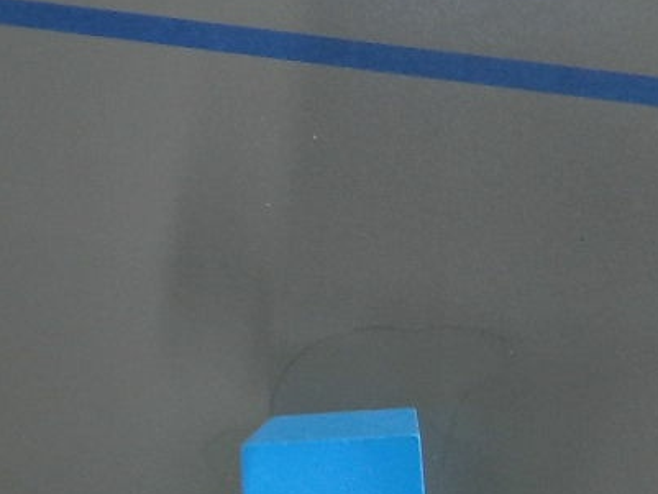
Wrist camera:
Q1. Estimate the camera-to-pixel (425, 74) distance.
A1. roughly 264 mm

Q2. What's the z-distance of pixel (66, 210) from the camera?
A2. roughly 272 mm

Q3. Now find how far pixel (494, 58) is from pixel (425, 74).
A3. roughly 25 mm

